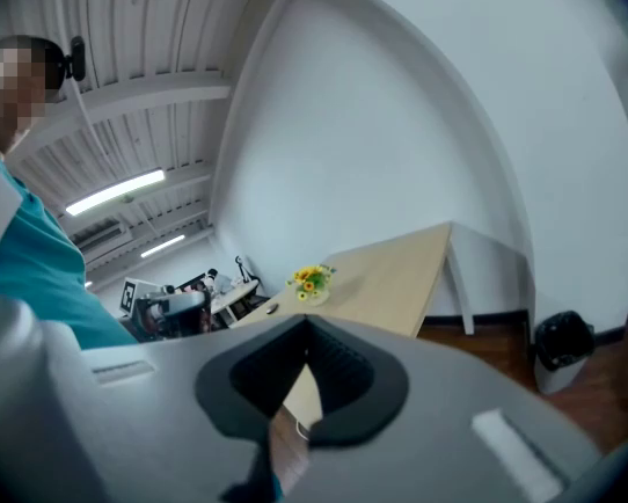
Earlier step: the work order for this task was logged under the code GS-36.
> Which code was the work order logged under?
The work order was logged under the code GS-36.
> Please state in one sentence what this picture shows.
The picture shows a wide-angle view from a gripper in an indoor room, with a person in a teal top on the left and a light wooden table bearing flowers ahead.
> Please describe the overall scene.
The scene is an indoor room with plain white walls, a brown floor and bright elongated ceiling lights. A light wooden table with a small arrangement of yellow flowers stands against the wall, and a bin with a black liner is on the right. A person in teal clothing is at the left, and various equipment is visible in the background.
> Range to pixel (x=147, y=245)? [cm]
400 centimetres.
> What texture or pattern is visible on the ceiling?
The ceiling has a ribbed pattern of parallel lines.
